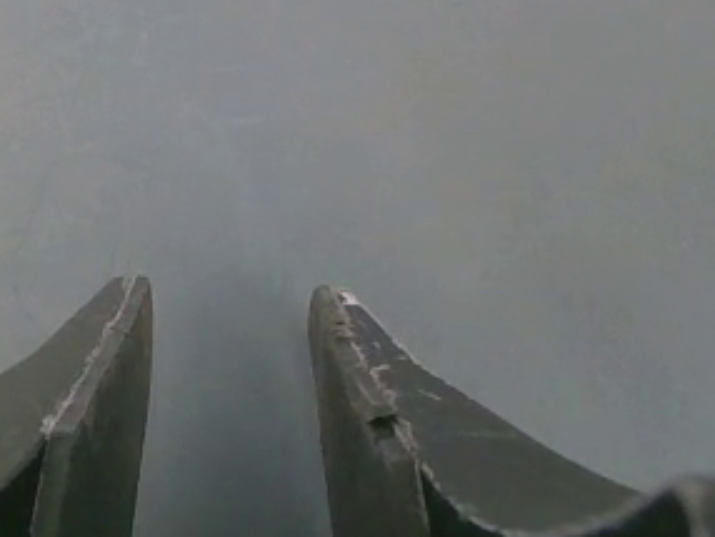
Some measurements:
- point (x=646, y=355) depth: 166 mm
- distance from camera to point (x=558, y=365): 167 mm
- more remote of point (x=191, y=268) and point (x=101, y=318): point (x=191, y=268)
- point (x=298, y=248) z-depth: 184 mm
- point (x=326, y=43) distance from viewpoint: 207 mm
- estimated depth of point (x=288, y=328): 175 mm
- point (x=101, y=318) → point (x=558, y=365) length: 79 mm
